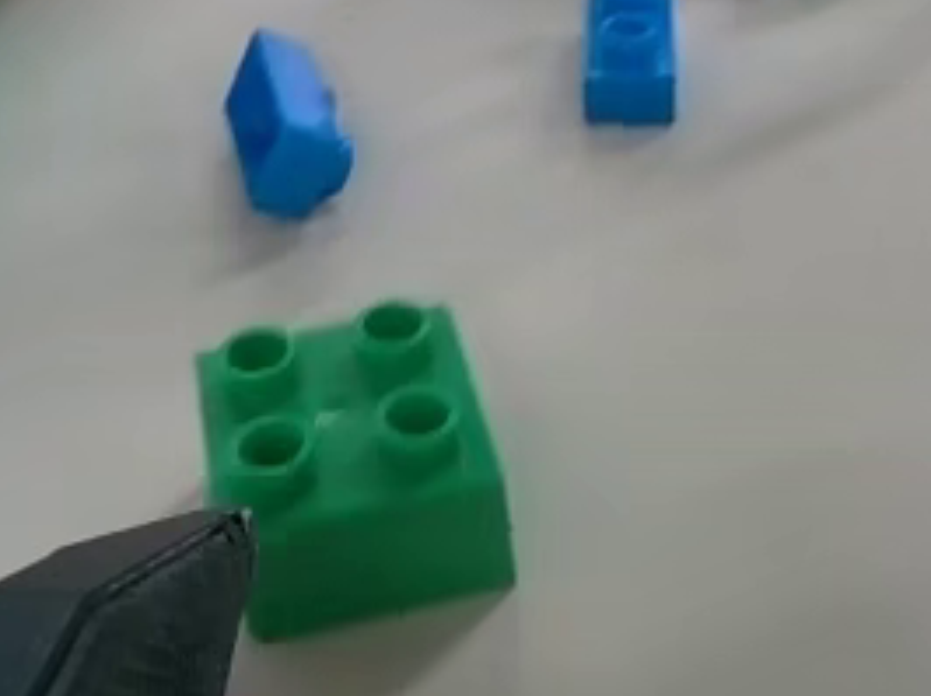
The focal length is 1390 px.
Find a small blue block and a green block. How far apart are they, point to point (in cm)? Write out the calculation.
Small blue block: pixel (292, 145), depth: about 21.7 cm
Green block: pixel (348, 431), depth: about 16.5 cm
Offset across the image: about 5.1 cm
Depth offset = 21.7 - 16.5 = 5.2 cm
Total distance = sqrt(offset across the image^2 + depth offset^2) = sqrt(5.1^2 + 5.2^2) = 7.3 cm
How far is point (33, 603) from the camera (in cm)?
7.7
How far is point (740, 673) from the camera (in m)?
0.159
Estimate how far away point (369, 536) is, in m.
0.160
